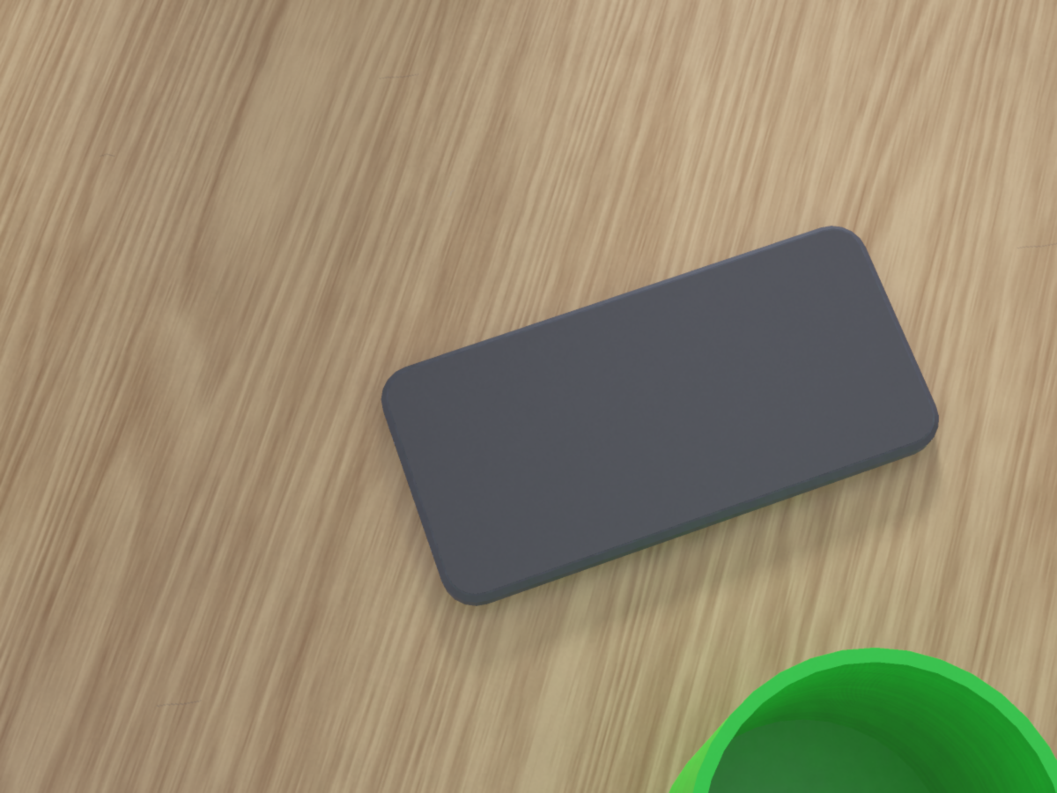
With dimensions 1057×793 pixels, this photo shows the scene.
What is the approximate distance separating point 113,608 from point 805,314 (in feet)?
0.673

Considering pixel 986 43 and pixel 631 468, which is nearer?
pixel 631 468

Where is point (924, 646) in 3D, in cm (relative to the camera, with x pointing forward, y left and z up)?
(46.3, -10.6, -6.7)

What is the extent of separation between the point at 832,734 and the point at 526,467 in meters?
0.107

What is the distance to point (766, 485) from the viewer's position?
1.536 feet

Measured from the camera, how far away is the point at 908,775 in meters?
0.450

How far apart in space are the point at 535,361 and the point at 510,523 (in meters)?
0.046

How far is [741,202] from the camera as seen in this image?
1.646ft

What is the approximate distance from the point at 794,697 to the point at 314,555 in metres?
0.141

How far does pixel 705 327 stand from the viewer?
1.580 feet

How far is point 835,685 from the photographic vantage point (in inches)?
15.34

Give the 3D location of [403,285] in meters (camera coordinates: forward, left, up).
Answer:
(0.494, 0.035, 0.032)

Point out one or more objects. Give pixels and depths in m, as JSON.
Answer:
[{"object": "phone", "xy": [656, 414], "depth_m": 0.474}]

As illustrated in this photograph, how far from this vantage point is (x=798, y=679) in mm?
357

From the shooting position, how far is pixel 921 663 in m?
0.358

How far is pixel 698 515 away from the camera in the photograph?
1.528 ft
